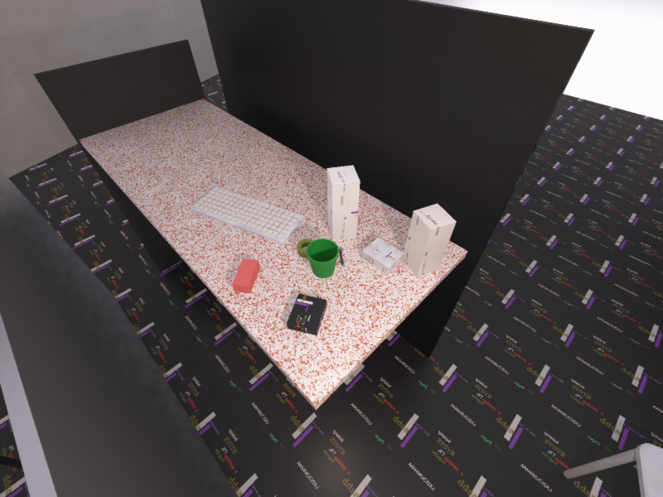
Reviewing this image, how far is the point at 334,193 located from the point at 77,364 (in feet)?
2.161

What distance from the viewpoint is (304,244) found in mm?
931

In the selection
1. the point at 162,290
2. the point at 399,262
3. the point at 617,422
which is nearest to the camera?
the point at 399,262

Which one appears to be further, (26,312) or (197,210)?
(197,210)

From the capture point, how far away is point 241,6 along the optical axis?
1.267 metres

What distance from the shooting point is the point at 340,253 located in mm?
907

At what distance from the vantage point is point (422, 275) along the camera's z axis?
0.862 metres

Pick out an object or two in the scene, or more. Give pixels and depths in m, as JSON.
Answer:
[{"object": "box", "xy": [307, 314], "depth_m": 0.754}, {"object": "block", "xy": [246, 276], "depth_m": 0.826}, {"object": "cup", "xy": [322, 254], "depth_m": 0.879}]

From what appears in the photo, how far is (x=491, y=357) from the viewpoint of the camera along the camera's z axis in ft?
5.408

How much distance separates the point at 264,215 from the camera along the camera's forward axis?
1.009 m

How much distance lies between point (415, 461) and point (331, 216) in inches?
44.76

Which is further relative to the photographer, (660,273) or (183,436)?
(660,273)

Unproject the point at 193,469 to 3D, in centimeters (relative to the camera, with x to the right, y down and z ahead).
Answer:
(-39.4, 63.0, 91.1)

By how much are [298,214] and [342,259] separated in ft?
0.759

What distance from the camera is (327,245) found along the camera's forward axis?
0.857 m

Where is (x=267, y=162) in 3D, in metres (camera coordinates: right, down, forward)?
(-0.251, -0.335, 1.247)

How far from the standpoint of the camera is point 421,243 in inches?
30.89

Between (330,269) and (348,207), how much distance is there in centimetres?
17.9
